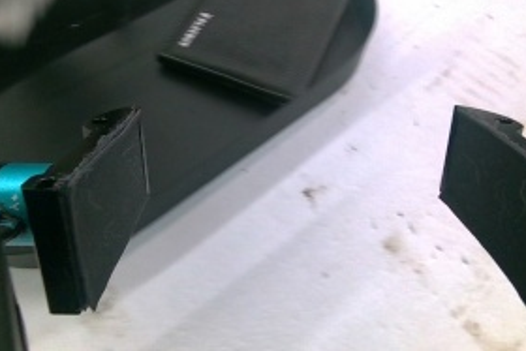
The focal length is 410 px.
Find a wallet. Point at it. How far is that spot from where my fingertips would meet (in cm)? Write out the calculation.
Where the fingertips would meet: pixel (294, 152), depth ≈ 11.4 cm
Wallet: pixel (260, 21), depth ≈ 27.3 cm
Forward = object depth − fingertip depth = 27.3 − 11.4 = 15.9 cm
Right of the fingertips ≈ -0.9 cm
Down from the fingertips ≈ -7.7 cm
Total distance = √(forward² + right² + down²) = √(15.9² + (-0.9)² + (-7.7)²) = 17.7 cm
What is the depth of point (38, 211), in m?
0.069
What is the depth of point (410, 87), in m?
0.271
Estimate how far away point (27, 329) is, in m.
0.185
